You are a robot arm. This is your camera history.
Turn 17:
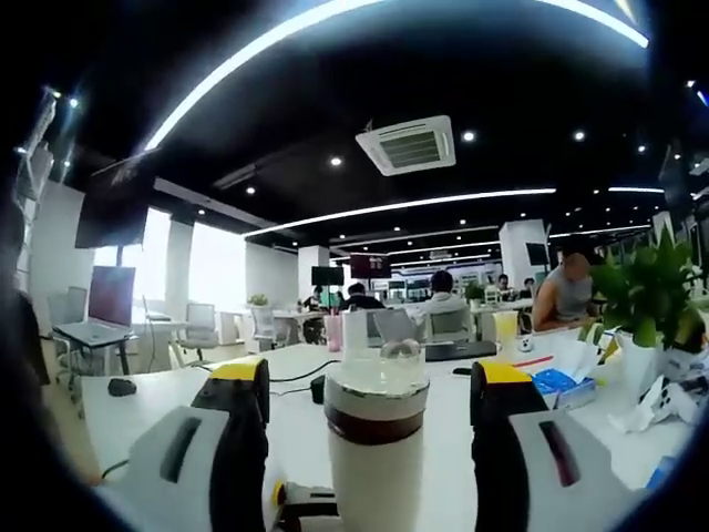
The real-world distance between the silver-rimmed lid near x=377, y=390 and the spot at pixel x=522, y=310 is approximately 2.97 metres.
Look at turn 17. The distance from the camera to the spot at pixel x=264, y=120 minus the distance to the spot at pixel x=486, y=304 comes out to -0.51 metres.
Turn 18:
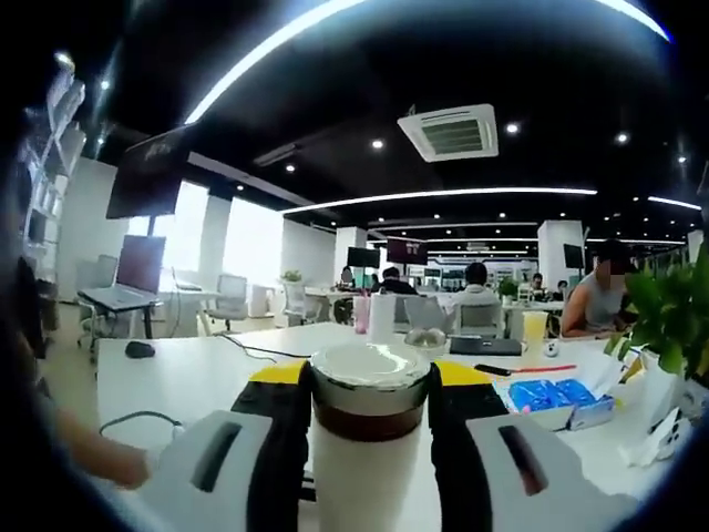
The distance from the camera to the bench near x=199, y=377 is 0.39 metres.
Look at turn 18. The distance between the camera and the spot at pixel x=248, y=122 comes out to 2.54 metres.
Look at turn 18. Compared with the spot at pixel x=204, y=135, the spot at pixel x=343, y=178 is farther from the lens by 1.62 metres.
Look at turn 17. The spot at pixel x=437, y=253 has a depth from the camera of 5.31 metres.
